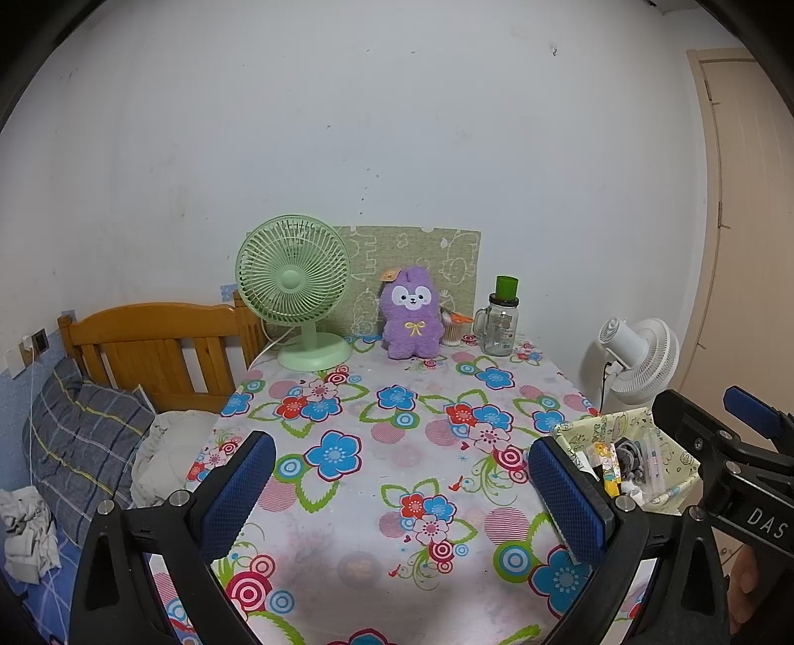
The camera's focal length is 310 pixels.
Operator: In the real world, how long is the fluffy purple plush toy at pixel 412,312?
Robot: 8.7 inches
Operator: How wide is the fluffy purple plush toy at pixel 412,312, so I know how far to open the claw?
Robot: 5.4 inches
